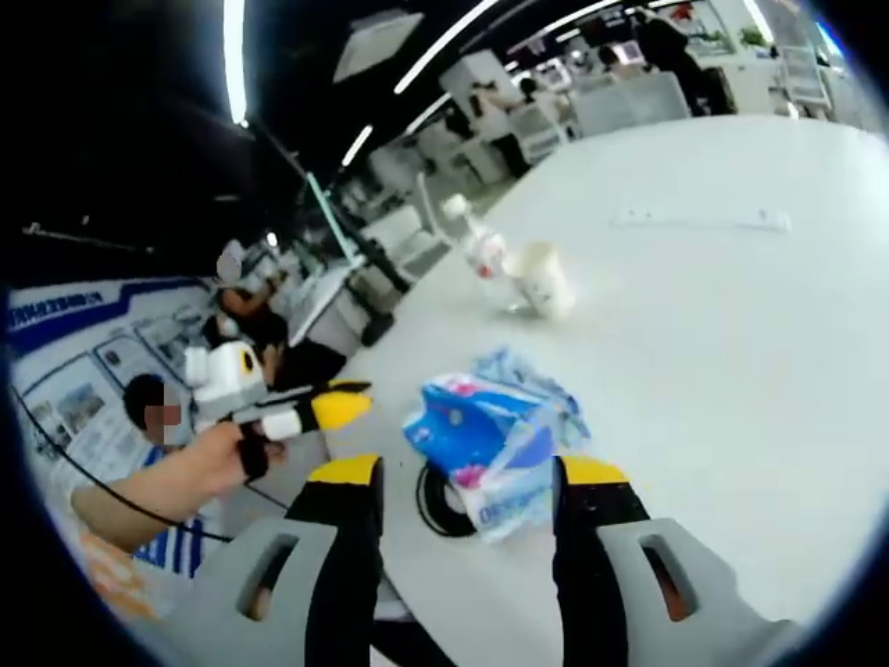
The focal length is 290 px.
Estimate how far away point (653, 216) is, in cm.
35.7
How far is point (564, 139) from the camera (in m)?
2.210
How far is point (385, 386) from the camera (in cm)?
48.2
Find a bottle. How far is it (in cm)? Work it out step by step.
Position in the image: (482, 246)
Edge pixels: (467, 262), (504, 243)
Size in pixels = √((504 - 467)² + (262 - 243)²) = 42 px
True size ≈ 5.4 cm
Depth = focal length × true size / size in pixels = 290 × 5.4 / 42 = 37.3 cm
